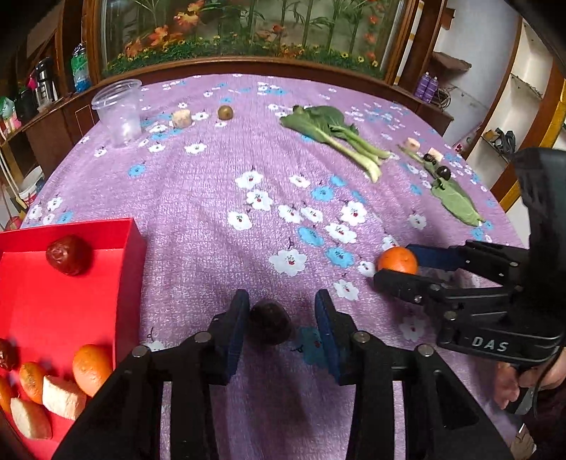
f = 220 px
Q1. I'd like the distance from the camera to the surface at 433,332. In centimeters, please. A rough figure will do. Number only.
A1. 14

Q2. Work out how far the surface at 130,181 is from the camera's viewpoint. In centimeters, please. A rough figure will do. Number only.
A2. 19

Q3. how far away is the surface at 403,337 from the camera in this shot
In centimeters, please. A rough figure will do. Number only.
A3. 13

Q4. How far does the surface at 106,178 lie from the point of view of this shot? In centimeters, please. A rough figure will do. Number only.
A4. 19

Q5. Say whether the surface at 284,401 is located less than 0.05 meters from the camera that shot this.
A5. no

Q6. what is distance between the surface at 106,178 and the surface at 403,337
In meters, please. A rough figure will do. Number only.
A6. 0.34

